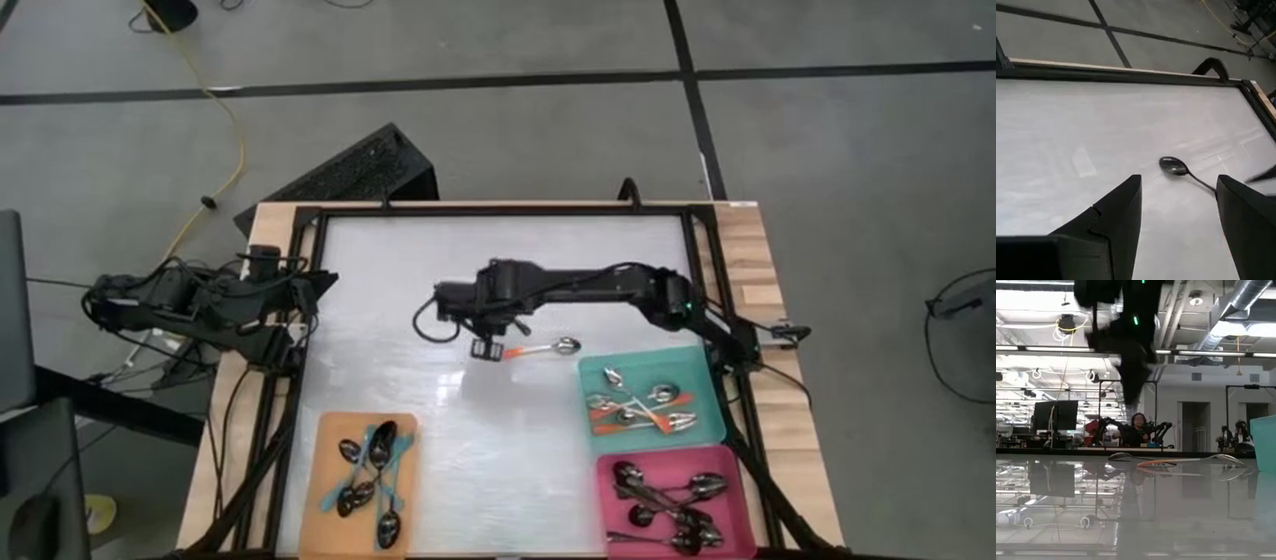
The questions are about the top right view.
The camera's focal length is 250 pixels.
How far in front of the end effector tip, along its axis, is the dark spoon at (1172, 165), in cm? Approximately 31.7 centimetres.
